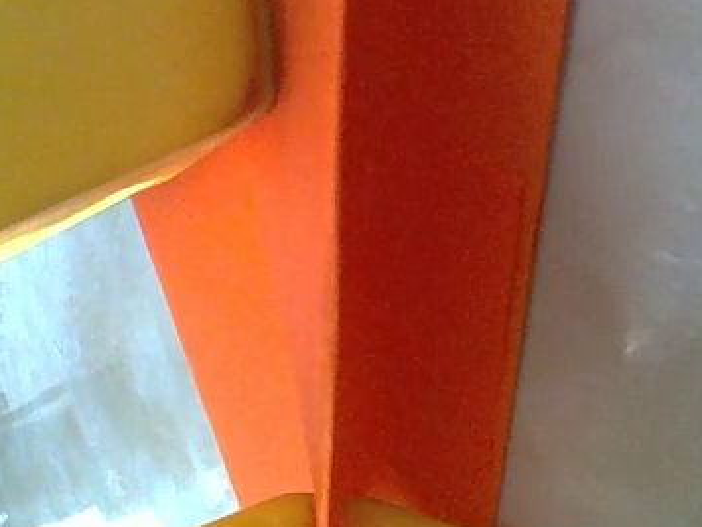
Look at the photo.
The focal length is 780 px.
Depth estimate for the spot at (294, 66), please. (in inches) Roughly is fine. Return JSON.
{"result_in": 3}
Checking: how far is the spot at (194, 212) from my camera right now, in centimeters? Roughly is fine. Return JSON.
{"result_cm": 13}
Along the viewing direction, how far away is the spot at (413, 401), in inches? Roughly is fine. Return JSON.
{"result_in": 3}
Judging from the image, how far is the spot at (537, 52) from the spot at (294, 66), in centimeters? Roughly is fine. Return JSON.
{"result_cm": 3}
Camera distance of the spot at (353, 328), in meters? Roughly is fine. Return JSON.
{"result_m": 0.08}
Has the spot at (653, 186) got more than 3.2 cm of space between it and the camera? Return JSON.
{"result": true}
